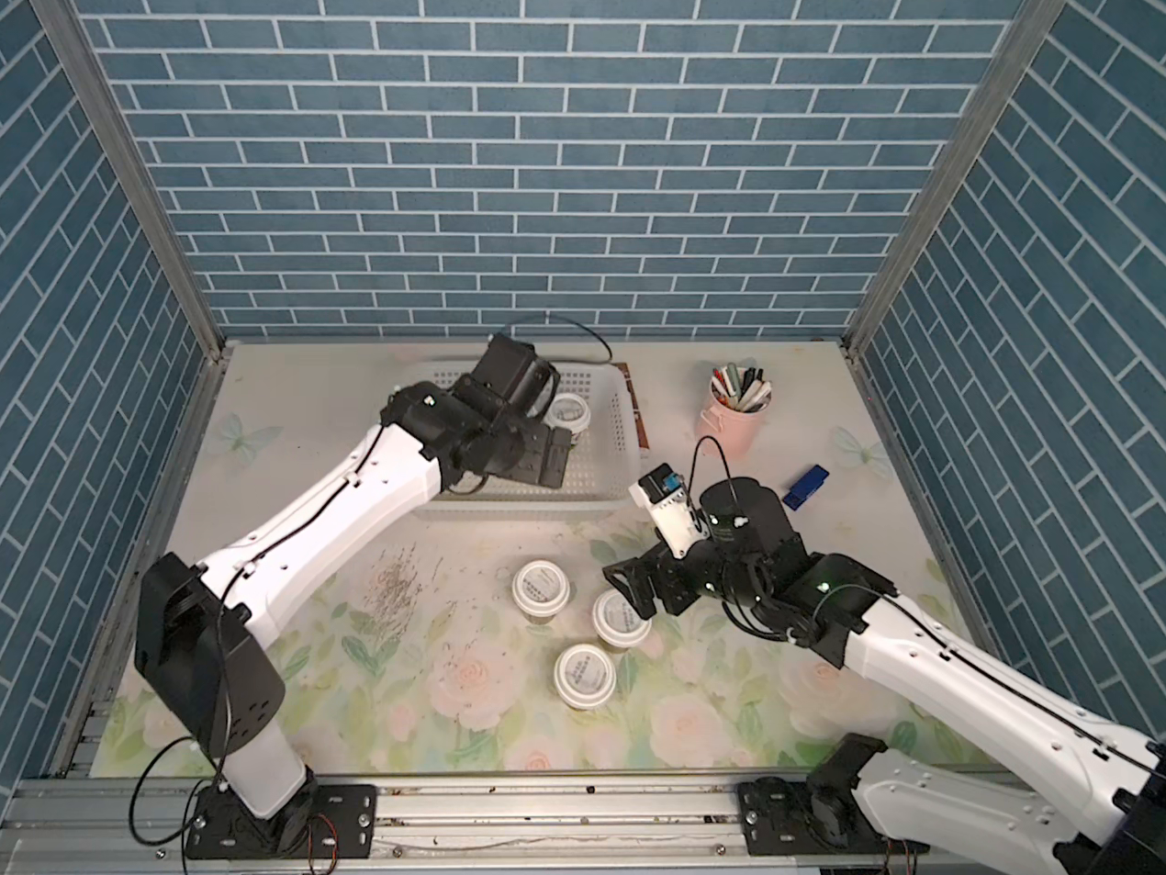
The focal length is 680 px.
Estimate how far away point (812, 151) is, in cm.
98.9
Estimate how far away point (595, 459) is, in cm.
106.9
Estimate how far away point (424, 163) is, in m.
0.999
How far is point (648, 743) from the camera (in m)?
0.807
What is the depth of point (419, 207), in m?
1.056
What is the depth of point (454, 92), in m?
0.916
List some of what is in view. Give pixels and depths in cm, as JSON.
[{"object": "yogurt cup", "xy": [539, 590], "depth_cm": 86.3}, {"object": "yogurt cup bottom", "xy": [585, 675], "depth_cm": 79.3}, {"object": "red chopsticks packet", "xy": [642, 430], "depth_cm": 109.1}, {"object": "aluminium mounting rail", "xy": [46, 824], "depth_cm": 76.1}, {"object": "pens in holder", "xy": [744, 388], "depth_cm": 103.9}, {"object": "blue clip", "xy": [803, 488], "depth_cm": 101.0}]
